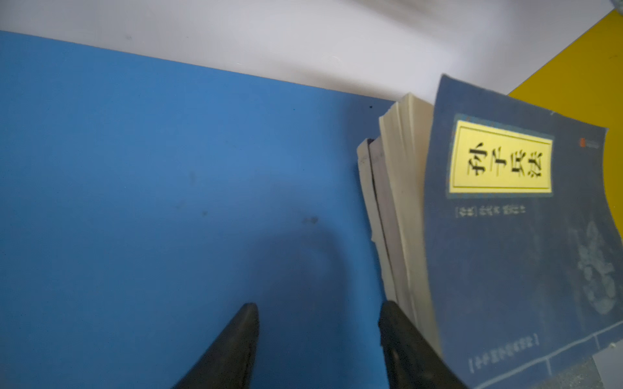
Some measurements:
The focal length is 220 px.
Is a leftward sweep from the image centre the one that risks meeting the book?
Answer:
no
Which side of the book is its near side to the gripper, right or left, as the camera sees it?
Answer:
left
